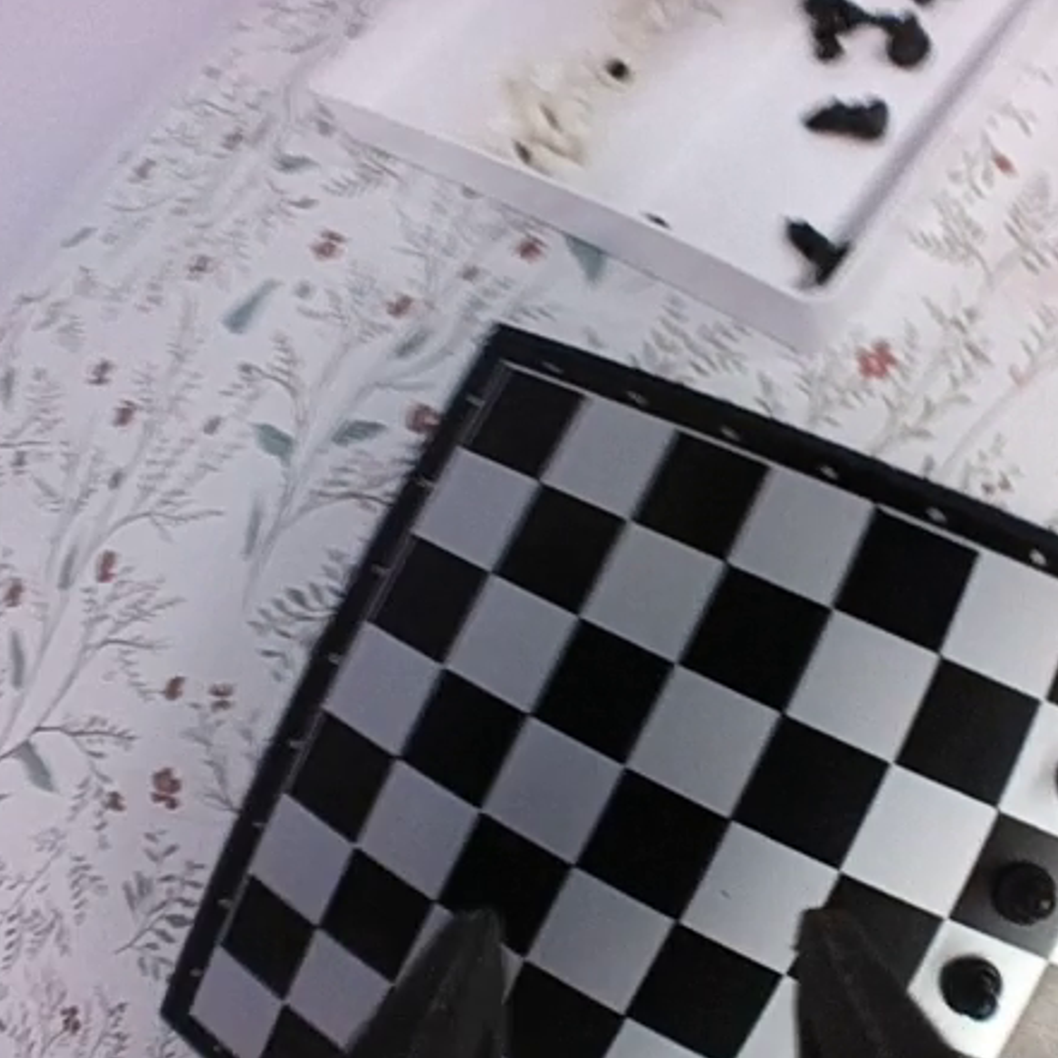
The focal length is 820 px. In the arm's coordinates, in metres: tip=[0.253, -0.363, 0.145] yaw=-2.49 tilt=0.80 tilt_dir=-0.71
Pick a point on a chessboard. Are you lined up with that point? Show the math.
Chessboard: pixel (672, 677)
Where the gripper would land if lowered straight down: (746, 872)
Error right in the image ≈ -0.019 m
Error up in the image ≈ 0.053 m
Image right, in the arm's axes = (cos(yaw), sin(yaw)) = (cos(-2.49), sin(-2.49)) = (-0.795, -0.606)
Image up, in the arm's axes = (-sin(yaw), cos(yaw)) = (0.606, -0.795)
Move = error right * image right + error up * image up = -0.019 * (-0.795, -0.606) + 0.053 * (0.606, -0.795) = (0.047, -0.031) m
Target = tip + move = (0.253, -0.363) + (0.047, -0.031) = (0.300, -0.394) m
Distance to move = sqrt(0.047^2 + (-0.031)^2) = 0.056 m
Lined up (within 0.02 m)? 0.056 >= 0.02, so no
